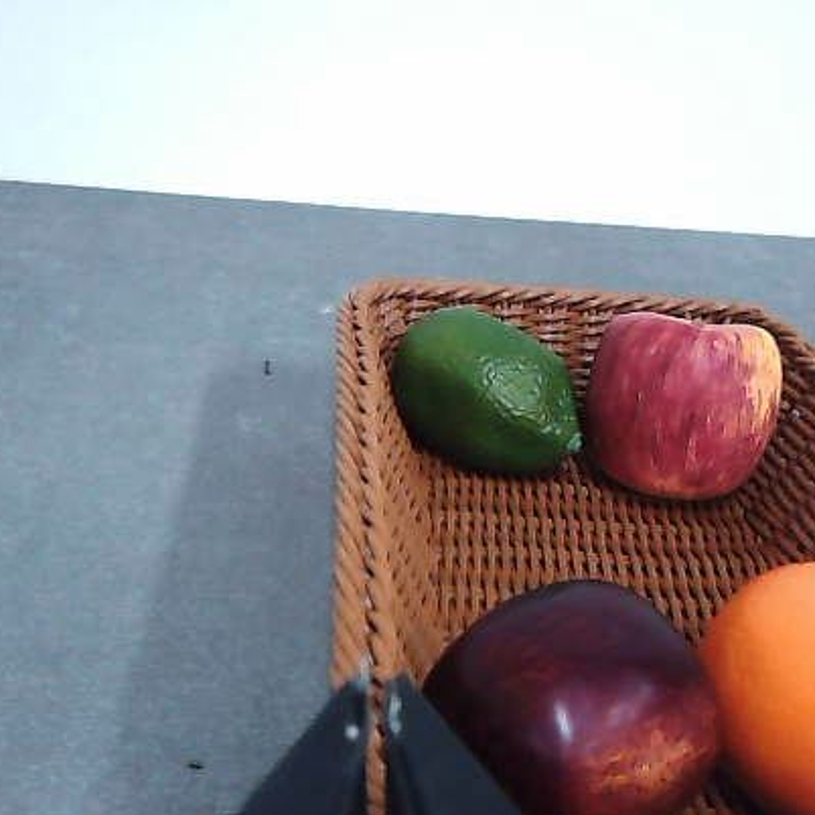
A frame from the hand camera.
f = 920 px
(1) Starting your eye at the red-yellow apple near <680, 400> in the image and moving it to the green fruit near <483, 394>, does your gaze move right or left?
Solution: left
(2) Sweeping your eyes left to right across the picture, which one do you see second, the red-yellow apple near <680, 400> or the green fruit near <483, 394>?
Solution: the red-yellow apple
